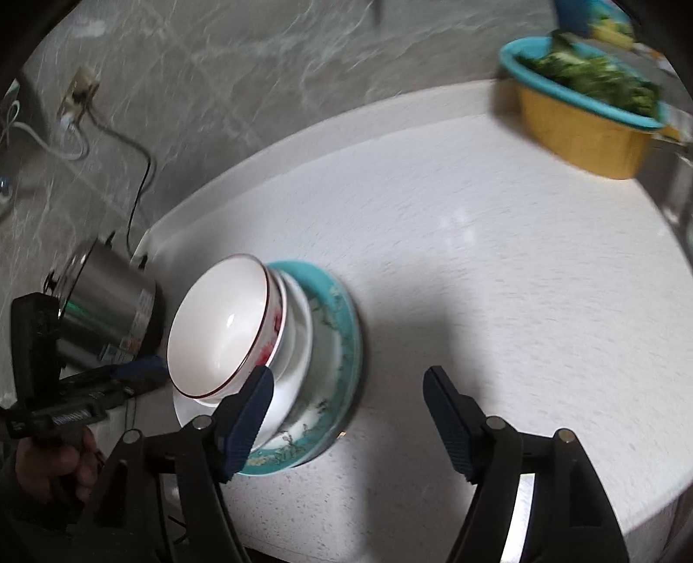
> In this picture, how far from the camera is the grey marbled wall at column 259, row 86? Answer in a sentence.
Its depth is about 0.327 meters.
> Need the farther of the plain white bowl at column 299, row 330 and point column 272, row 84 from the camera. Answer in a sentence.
Point column 272, row 84 is further away.
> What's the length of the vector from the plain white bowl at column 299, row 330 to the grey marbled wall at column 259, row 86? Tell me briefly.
approx 0.391 meters
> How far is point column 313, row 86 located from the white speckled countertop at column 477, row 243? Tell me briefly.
About 0.337 meters.
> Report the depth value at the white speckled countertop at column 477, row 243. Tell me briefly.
Maybe 0.227 meters.
